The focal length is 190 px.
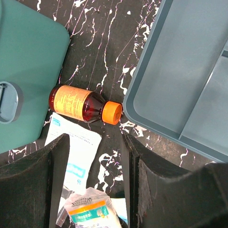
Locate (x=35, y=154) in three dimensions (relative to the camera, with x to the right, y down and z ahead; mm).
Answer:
(-41, 21, 94)

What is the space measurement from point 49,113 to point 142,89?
0.167 meters

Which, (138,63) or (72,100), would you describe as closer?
(138,63)

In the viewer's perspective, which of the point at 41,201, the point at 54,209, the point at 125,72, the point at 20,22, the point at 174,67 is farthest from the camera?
the point at 125,72

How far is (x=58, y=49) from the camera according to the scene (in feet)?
0.870

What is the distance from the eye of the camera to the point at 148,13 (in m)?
0.237

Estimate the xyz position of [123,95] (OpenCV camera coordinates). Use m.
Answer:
(0.013, -0.026, 0.262)

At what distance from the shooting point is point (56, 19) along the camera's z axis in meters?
0.290

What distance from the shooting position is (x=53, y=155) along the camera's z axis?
0.095 meters

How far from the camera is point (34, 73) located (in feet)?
0.800

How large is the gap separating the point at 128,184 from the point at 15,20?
0.642 feet

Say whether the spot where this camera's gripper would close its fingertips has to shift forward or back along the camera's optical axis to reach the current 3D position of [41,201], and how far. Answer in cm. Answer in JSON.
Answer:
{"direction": "back", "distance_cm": 7.1}

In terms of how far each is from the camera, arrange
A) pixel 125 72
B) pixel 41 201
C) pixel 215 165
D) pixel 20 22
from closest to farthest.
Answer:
pixel 215 165
pixel 41 201
pixel 20 22
pixel 125 72

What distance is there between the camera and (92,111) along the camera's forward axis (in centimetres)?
24.0

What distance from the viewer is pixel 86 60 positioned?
0.913 ft

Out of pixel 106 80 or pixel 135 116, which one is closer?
pixel 135 116

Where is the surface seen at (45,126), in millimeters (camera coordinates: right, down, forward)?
(-122, 22, 325)

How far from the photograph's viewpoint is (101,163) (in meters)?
0.289

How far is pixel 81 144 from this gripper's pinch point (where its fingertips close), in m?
0.136

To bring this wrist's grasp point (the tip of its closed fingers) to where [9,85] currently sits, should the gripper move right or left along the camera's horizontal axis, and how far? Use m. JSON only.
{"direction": "left", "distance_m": 0.100}

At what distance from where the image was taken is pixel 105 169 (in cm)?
28.7

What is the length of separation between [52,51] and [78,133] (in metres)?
0.123

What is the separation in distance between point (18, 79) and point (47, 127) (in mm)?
117

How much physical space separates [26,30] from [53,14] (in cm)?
10.7

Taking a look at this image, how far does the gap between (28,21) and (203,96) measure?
0.218 m

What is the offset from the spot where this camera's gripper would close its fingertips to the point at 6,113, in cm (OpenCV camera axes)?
(-10.8, -1.8, 5.9)
